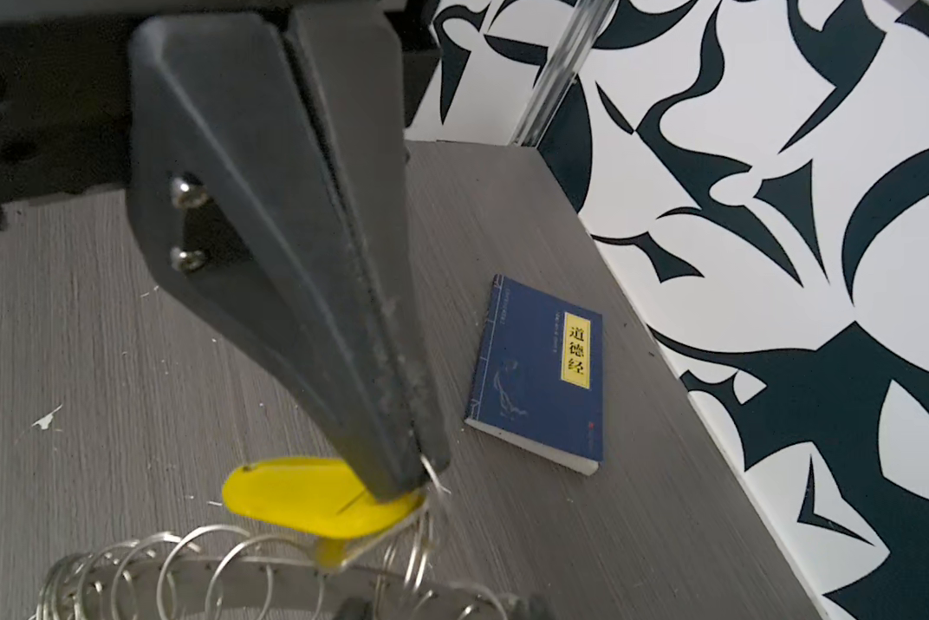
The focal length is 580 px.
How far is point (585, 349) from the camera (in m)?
0.619
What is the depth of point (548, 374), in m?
0.581
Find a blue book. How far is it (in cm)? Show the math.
Position in the image: (534, 399)
Endpoints: (478, 361), (602, 386)
Apparent span = √((602 - 478)² + (386 - 361)²) = 126 px
True span ≈ 13.0 cm
Depth = focal length × true span / apparent span = 580 × 13.0 / 126 = 59.8 cm
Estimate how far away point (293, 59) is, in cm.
10.0
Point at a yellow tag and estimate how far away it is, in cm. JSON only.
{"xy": [574, 341], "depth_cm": 62.0}
